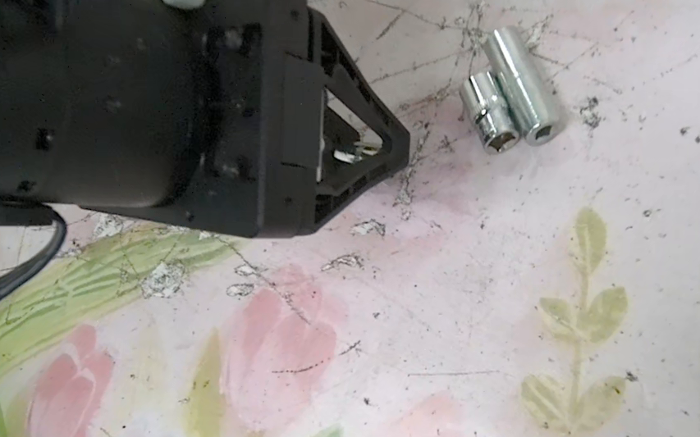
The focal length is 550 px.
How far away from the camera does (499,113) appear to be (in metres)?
0.23

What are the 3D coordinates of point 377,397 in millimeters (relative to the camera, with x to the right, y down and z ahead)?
(13, 74, 242)

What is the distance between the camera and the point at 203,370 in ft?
0.96

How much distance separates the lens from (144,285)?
32.4 centimetres

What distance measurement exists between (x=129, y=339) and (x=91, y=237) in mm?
64

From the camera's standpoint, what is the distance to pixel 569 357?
0.672 feet

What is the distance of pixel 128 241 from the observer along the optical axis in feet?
1.11

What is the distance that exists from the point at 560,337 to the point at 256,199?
12.7 cm

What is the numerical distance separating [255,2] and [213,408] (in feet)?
0.62

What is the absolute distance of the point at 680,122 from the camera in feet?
0.68

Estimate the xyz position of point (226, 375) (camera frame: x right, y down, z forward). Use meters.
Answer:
(-0.057, 0.073, 0.284)

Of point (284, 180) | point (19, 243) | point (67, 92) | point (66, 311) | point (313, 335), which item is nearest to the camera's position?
point (67, 92)

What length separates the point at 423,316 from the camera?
0.24 metres

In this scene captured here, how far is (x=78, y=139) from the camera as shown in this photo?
152mm

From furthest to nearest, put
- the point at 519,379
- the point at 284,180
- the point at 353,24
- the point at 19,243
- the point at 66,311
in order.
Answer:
the point at 19,243, the point at 66,311, the point at 353,24, the point at 519,379, the point at 284,180

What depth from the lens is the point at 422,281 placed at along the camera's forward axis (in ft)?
0.81

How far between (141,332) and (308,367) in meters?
0.10

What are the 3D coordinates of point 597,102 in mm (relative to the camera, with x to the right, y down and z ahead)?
(106, -47, 227)

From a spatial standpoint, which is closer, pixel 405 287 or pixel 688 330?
pixel 688 330

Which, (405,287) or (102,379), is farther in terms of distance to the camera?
(102,379)

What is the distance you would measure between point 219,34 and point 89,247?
21.6 centimetres

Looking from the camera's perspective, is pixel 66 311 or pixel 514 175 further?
pixel 66 311

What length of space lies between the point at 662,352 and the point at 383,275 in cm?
12.5
